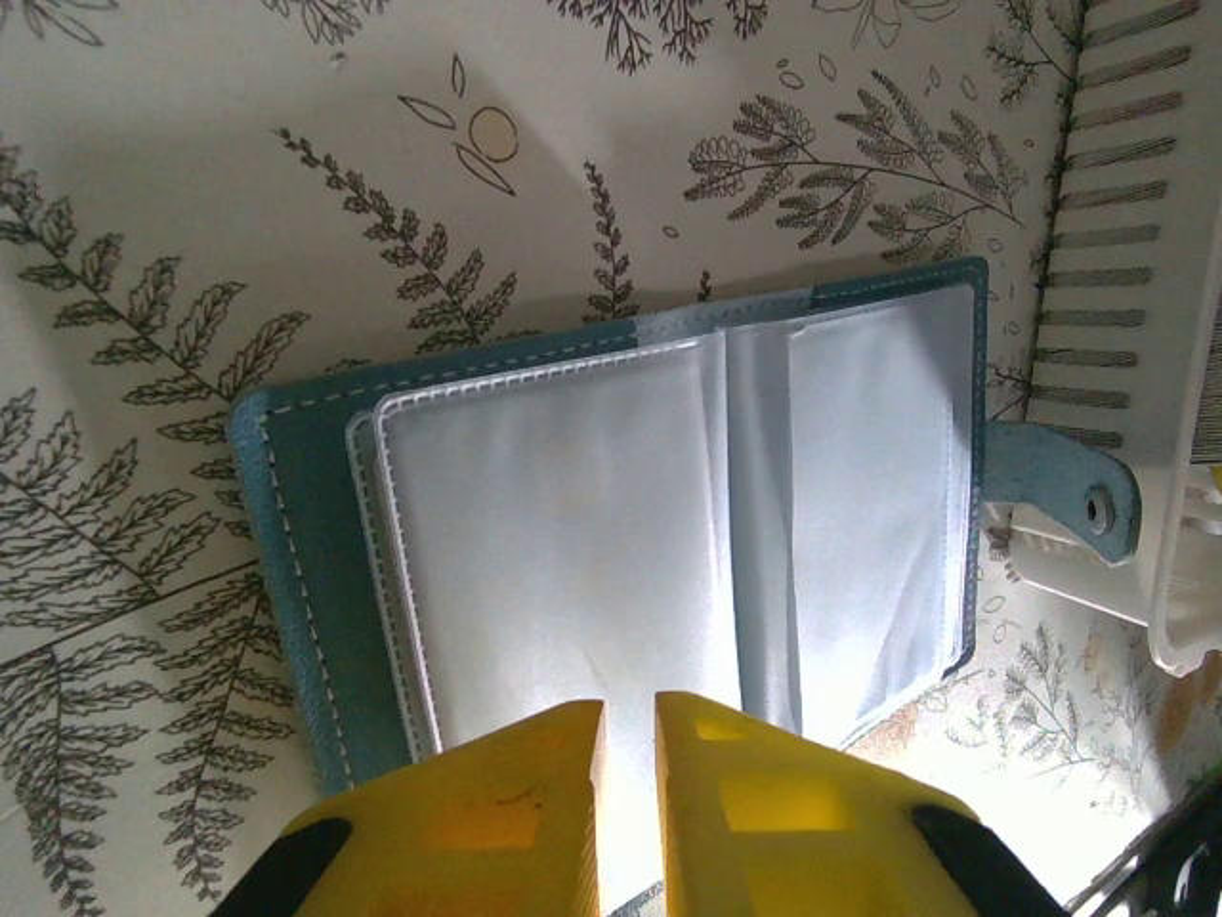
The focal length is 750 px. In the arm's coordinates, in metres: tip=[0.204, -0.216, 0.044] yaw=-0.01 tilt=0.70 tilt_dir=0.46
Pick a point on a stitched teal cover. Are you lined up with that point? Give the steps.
Stitched teal cover: at (287, 428)
Where the gripper would land, going straight down: (545, 674)
Gap right in the image ≈ -0.032 m
Gap up in the image ≈ 0.040 m
Image right, in the arm's axes = (cos(yaw), sin(yaw)) = (cos(-0.01), sin(-0.01)) = (1.000, -0.010)
Image up, in the arm's axes = (-sin(yaw), cos(yaw)) = (0.010, 1.000)
Move = gap right · image right + gap up · image up = -0.032 · (1.000, -0.010) + 0.040 · (0.010, 1.000) = (-0.032, 0.040) m
Target = tip + move = (0.204, -0.216) + (-0.032, 0.040) = (0.172, -0.176) m
Distance to move = √((-0.032)² + 0.040²) = 0.051 m
Lined up (within 0.02 m)? 0.051 ≥ 0.02, so no
